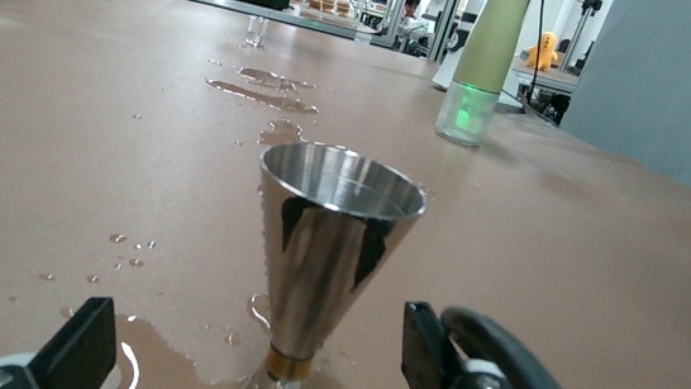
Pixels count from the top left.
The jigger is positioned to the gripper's right.
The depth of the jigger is 12 cm.
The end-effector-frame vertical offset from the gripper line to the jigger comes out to 4 cm up.
